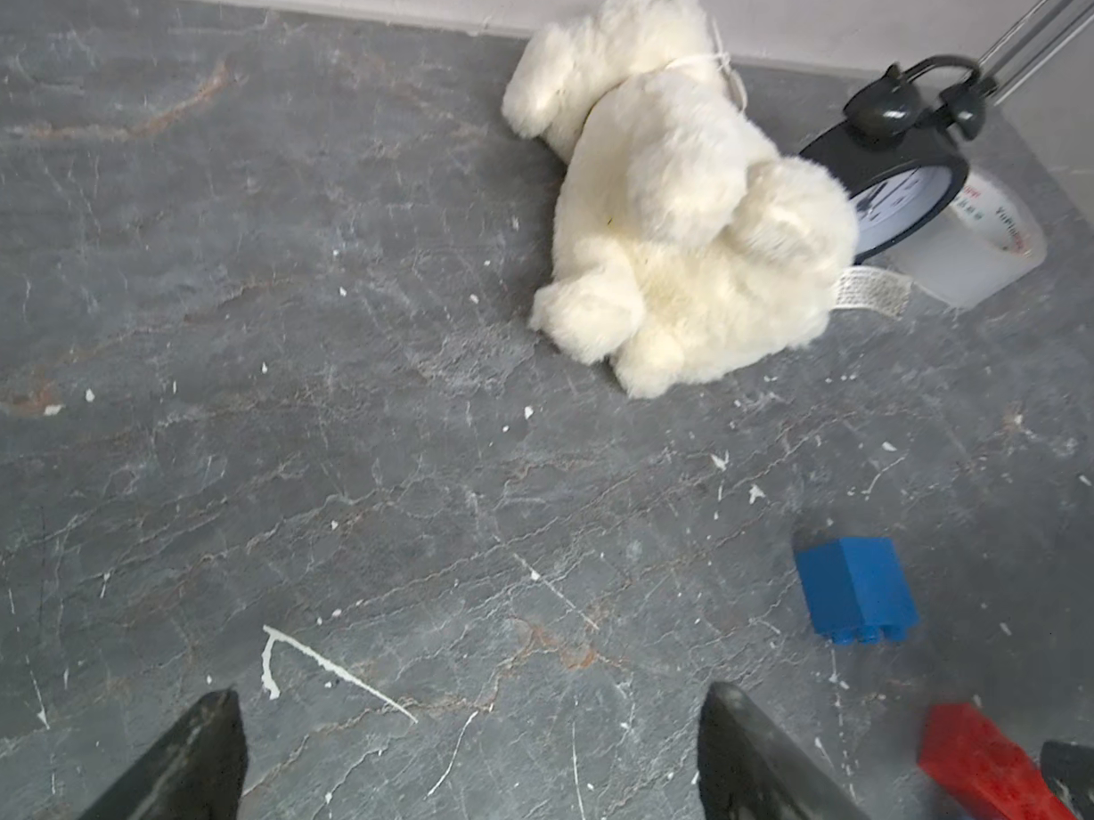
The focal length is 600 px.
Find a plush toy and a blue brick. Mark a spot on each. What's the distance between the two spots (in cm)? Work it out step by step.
Plush toy: at (706, 233), depth ~ 25.4 cm
Blue brick: at (849, 572), depth ~ 29.0 cm
Offset across the image ~ 16.7 cm
Depth offset = 29.0 - 25.4 = 3.6 cm
Straight-line distance = sqrt(offset across the image**2 + depth offset**2) = sqrt(16.7**2 + 3.6**2) = 17.1 cm
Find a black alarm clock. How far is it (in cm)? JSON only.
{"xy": [891, 152], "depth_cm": 34.0}
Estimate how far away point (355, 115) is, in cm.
38.1
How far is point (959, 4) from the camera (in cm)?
57.6
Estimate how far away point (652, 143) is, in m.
0.27
